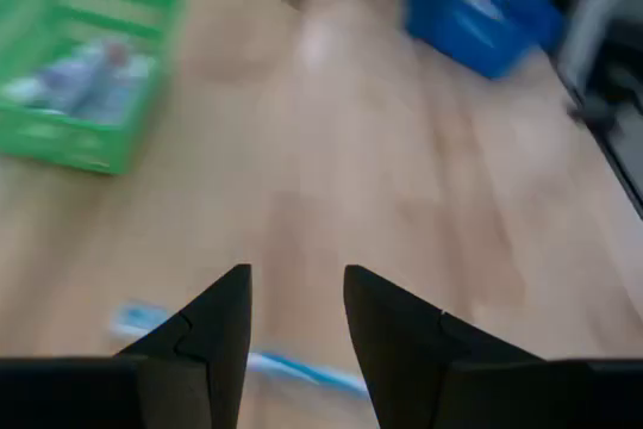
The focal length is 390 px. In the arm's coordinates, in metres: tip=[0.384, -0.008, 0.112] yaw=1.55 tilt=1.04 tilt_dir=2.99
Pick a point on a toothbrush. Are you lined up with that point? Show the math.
Toothbrush: pixel (286, 368)
Spot straight below the gripper: (238, 394)
Offset right in the image: about 0.023 m
Offset up in the image: about 0.011 m
Image right, in the arm's axes = (cos(yaw), sin(yaw)) = (cos(1.55), sin(1.55)) = (0.021, 1.000)
Image up, in the arm's axes = (-sin(yaw), cos(yaw)) = (-1.000, 0.021)
Move = offset right * image right + offset up * image up = 0.023 * (0.021, 1.000) + 0.011 * (-1.000, 0.021) = (-0.011, 0.023) m
Goal = tip + move = (0.384, -0.008) + (-0.011, 0.023) = (0.373, 0.015) m
Distance to move = sqrt((-0.011)^2 + 0.023^2) = 0.025 m
Lined up (within 0.02 m)? 0.025 >= 0.02, so no
